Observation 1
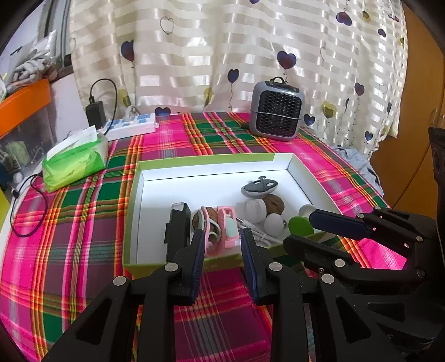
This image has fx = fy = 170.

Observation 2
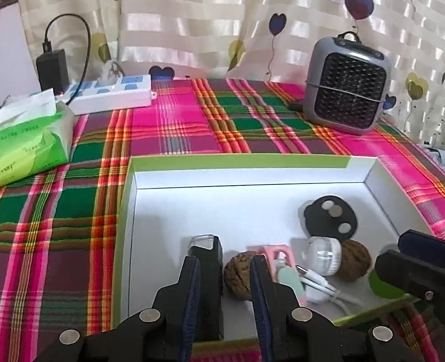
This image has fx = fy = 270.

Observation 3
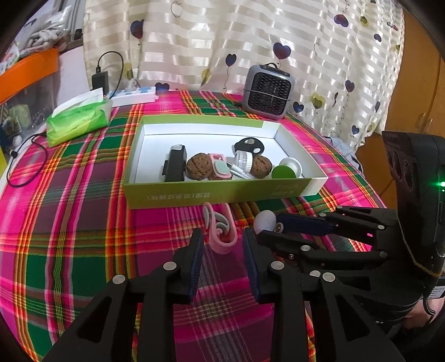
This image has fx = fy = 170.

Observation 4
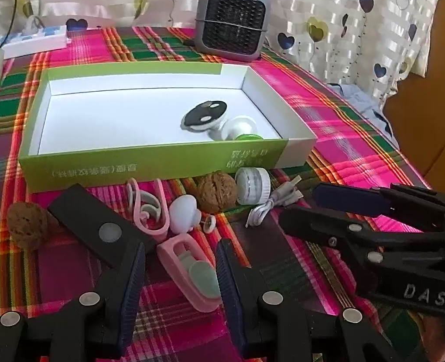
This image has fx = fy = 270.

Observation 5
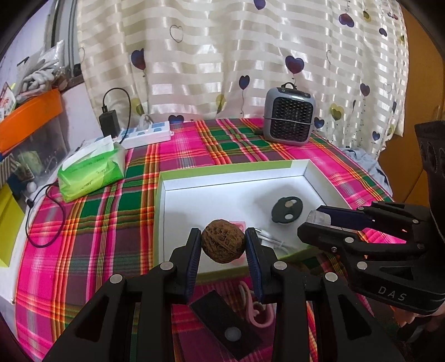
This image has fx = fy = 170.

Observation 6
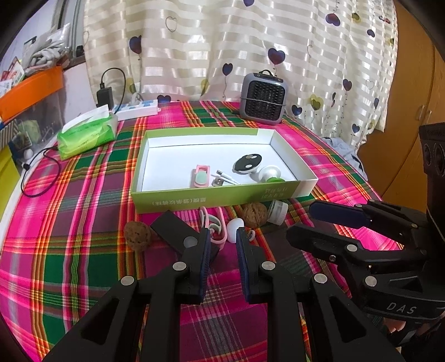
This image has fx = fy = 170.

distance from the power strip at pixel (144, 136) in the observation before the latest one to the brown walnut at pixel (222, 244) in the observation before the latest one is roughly 34 cm
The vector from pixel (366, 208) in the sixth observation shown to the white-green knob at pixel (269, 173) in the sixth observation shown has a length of 14 cm.
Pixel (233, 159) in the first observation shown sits 25 cm from the camera.
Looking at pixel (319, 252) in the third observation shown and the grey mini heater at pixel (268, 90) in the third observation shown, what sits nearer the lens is pixel (319, 252) in the third observation shown.
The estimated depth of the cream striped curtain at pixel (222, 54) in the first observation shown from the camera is 37 cm.
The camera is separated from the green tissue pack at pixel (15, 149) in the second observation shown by 21 cm.
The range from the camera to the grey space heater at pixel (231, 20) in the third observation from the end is 38 cm.
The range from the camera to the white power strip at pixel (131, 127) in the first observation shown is 35 cm.
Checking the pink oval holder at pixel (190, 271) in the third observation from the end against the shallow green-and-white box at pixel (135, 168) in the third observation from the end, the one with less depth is the pink oval holder.
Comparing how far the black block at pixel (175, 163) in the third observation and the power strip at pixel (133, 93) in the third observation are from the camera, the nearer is the black block.
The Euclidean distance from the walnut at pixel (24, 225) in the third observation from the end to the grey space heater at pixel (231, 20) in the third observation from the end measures 41 cm.
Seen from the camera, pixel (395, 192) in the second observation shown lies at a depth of 22 cm.
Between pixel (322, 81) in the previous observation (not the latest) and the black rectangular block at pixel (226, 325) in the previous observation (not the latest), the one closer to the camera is the black rectangular block at pixel (226, 325) in the previous observation (not the latest).
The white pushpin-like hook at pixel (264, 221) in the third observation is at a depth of 15 cm.
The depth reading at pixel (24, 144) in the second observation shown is 21 cm.
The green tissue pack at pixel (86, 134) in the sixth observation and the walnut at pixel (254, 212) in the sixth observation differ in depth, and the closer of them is the walnut.
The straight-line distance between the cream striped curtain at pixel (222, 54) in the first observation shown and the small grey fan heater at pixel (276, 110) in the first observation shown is 22 cm.
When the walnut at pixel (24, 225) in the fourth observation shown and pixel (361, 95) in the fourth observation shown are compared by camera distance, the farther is pixel (361, 95) in the fourth observation shown.
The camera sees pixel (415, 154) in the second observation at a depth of 36 cm.
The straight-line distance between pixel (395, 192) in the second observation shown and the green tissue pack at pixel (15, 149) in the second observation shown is 38 cm.
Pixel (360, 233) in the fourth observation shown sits 12 cm from the camera.
